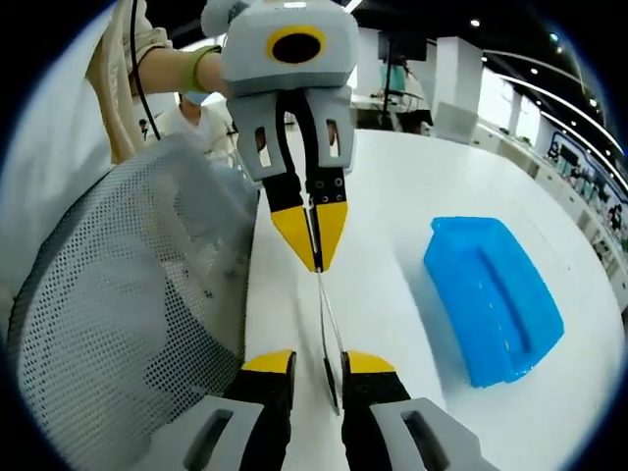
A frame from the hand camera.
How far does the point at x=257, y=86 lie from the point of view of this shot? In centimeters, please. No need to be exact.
9
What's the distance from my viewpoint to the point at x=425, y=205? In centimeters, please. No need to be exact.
29
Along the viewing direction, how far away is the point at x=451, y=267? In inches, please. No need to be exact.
6
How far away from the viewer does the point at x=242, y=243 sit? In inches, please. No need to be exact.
10
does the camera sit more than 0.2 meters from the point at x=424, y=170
yep
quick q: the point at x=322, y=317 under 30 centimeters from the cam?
yep
